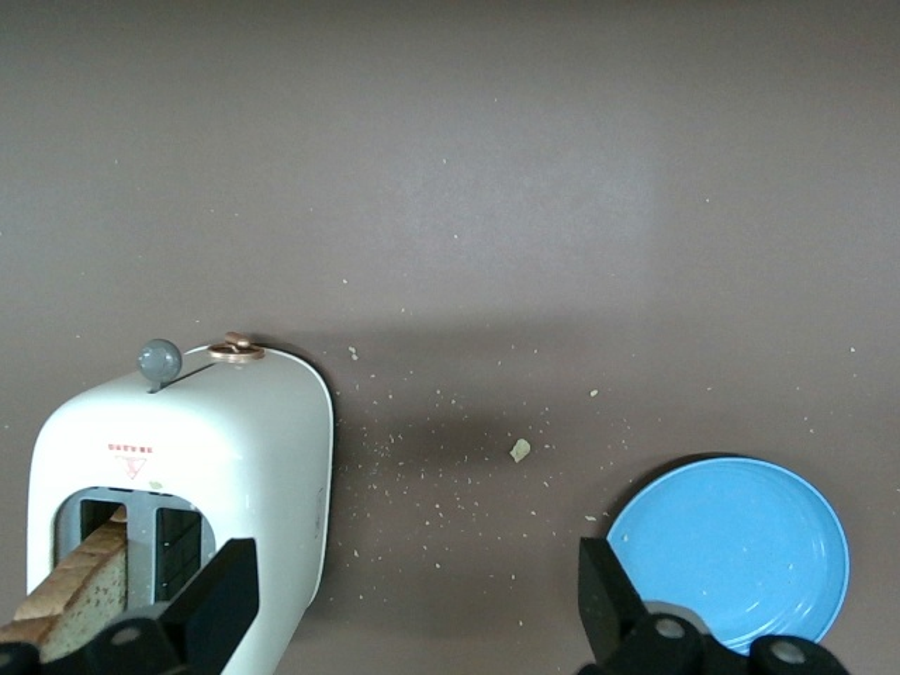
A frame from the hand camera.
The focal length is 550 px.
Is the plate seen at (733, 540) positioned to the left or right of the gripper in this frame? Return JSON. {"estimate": "right"}
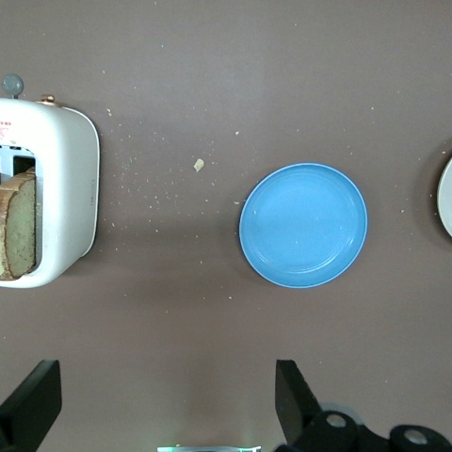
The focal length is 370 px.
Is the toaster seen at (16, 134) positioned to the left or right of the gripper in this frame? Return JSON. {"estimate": "left"}
